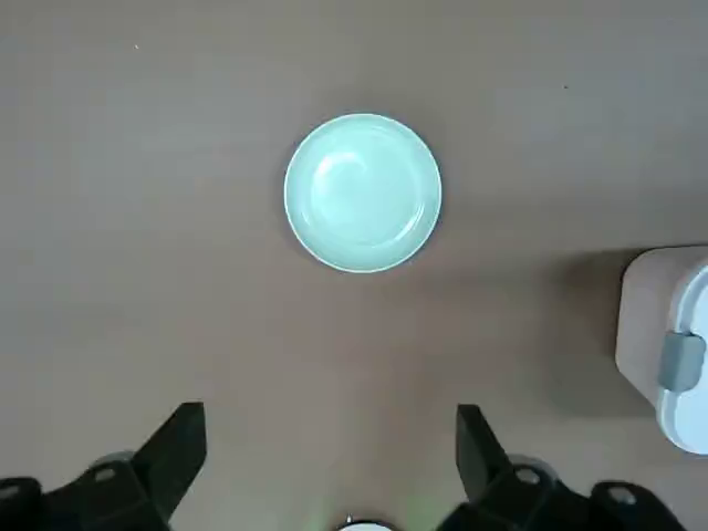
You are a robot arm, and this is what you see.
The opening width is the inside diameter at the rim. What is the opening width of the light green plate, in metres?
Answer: 0.18 metres
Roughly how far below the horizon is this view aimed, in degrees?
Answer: 78°
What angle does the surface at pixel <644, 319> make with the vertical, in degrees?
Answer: 10°
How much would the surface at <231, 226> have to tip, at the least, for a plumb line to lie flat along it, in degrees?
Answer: 90°
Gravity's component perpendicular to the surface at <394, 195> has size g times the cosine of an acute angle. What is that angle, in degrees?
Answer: 2°
